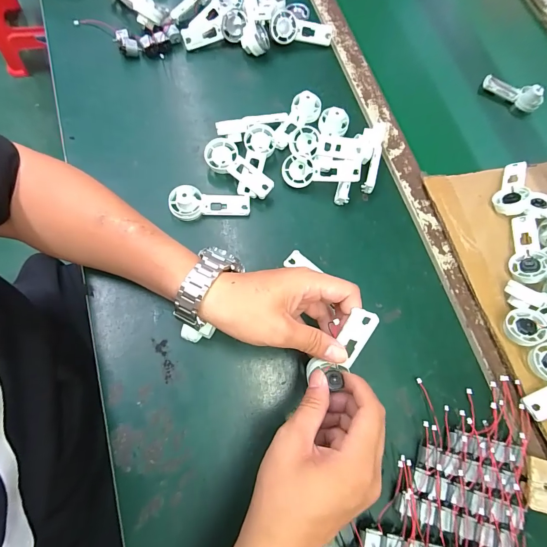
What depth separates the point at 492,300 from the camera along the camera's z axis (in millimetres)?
389

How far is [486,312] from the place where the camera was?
38.4 cm

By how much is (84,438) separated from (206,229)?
10.87 inches

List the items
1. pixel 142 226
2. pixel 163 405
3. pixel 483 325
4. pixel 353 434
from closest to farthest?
pixel 353 434, pixel 142 226, pixel 163 405, pixel 483 325

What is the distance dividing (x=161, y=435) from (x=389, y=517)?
0.234 meters

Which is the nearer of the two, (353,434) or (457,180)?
(353,434)

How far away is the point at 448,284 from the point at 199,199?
1.046 feet

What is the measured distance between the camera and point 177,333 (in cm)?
35.3

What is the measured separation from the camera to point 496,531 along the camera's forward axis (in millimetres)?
308

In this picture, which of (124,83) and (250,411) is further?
(124,83)

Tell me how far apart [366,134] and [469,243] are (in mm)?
189

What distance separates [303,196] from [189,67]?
0.261 metres

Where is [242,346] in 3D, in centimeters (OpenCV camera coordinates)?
(-3.4, 7.8, 35.4)

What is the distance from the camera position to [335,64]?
50.1cm

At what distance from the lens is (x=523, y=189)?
42.0 centimetres

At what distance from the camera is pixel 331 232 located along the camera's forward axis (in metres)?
0.406

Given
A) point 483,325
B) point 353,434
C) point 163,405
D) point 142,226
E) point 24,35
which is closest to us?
point 353,434

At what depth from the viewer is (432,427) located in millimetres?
331

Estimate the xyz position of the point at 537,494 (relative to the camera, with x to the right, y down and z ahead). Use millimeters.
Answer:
(260, 218, 323)

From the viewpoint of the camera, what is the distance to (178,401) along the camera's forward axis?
332 mm

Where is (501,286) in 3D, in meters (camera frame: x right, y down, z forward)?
(0.274, 0.015, 0.395)

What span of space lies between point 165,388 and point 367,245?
0.917 ft

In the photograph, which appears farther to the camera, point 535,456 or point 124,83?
point 124,83
